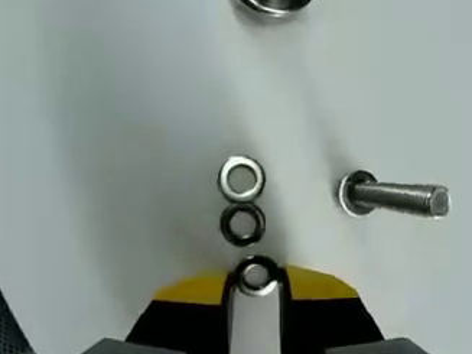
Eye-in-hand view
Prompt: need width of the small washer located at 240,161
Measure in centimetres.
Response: I'd put it at 1.9cm.

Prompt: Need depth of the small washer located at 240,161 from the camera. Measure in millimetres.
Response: 128mm from the camera.

